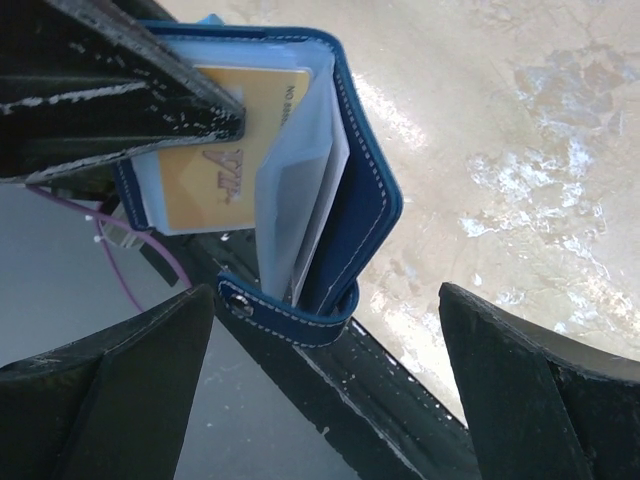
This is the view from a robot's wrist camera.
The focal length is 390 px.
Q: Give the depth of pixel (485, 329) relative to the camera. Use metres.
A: It's 0.106 m away.
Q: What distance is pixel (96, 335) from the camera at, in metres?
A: 0.095 m from the camera.
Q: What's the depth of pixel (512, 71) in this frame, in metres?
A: That's 0.337 m.
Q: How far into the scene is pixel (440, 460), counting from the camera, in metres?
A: Somewhere near 0.363 m.
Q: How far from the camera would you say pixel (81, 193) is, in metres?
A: 0.362 m, roughly.
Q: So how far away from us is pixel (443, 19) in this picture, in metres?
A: It's about 0.355 m away.
